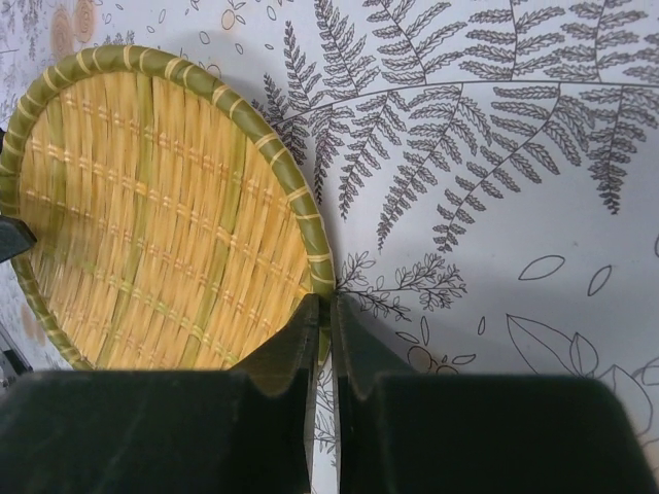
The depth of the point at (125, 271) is 213 mm.
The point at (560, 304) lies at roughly 106 mm from the camera.
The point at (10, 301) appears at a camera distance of 464 mm.
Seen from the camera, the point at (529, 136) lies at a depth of 105 mm.
